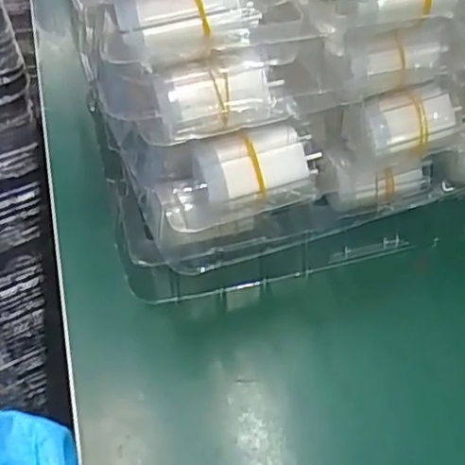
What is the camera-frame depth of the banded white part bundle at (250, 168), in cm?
30.8
